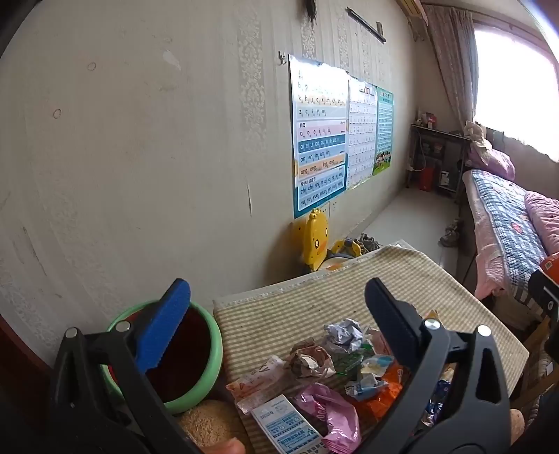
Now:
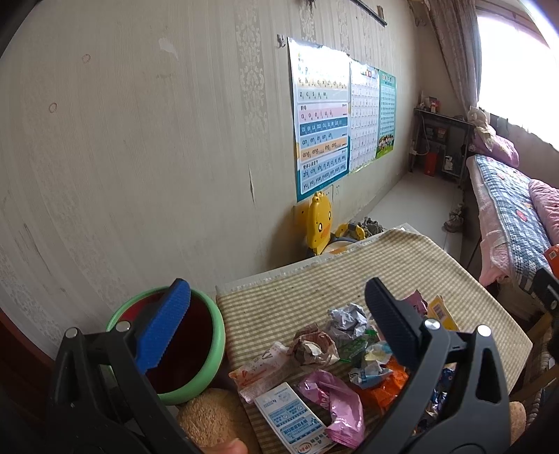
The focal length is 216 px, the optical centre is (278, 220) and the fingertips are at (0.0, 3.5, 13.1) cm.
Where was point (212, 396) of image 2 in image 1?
[208, 407]
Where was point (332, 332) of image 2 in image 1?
[328, 346]
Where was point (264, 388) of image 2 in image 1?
[261, 400]
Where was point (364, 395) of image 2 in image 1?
[359, 406]
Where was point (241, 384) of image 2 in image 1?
[238, 396]
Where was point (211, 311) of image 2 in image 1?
[208, 324]
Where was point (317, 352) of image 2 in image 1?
[314, 365]
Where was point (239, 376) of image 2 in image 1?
[237, 388]
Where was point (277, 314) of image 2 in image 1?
[274, 328]
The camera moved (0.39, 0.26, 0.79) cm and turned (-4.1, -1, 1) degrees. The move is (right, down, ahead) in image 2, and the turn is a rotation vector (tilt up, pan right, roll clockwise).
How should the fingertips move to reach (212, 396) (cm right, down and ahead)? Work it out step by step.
Same point in image 1: (208, 407)
Lens distortion: too large to triangulate
Depth ≈ 22.1 cm
Right of the camera ≈ -9.5 cm
Down from the camera ≈ 25.5 cm
From the fingertips = (right, down, depth) - fingertips = (-9.5, 25.5, 22.1) - (0.0, 3.5, 13.1) = (-9.5, 22.0, 9.0) cm
Between the fingers? no
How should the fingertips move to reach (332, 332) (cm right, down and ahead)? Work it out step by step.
Same point in image 1: (328, 346)
Lens distortion: too large to triangulate
Depth ≈ 28.0 cm
Right of the camera ≈ 8.0 cm
Down from the camera ≈ 16.7 cm
From the fingertips = (right, down, depth) - fingertips = (8.0, 16.7, 28.0) - (0.0, 3.5, 13.1) = (8.0, 13.2, 14.9) cm
Between the fingers? no
